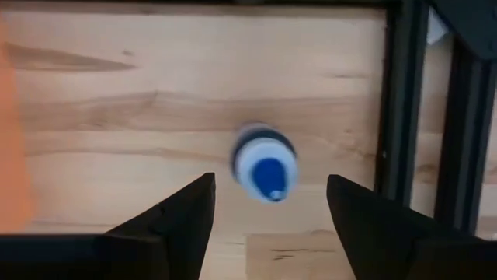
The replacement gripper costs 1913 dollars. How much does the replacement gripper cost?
The replacement gripper costs 1913 dollars.
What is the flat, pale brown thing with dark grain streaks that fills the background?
It is a wooden surface.
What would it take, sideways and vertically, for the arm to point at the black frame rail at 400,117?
Right 0.104 m, up 0.006 m
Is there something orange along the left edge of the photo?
Yes, there is something orange along the left edge.
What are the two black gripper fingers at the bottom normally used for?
They are normally used for grasping and holding objects.
